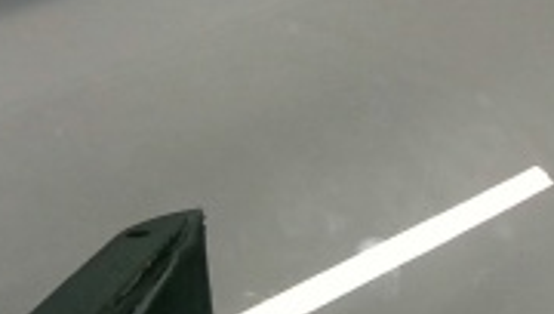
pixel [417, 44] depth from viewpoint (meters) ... 0.186
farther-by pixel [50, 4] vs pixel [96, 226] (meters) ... 0.036
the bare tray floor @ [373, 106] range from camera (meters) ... 0.173
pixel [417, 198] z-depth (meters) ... 0.158
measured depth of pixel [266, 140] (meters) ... 0.167
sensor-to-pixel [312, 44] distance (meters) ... 0.185
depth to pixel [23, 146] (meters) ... 0.166
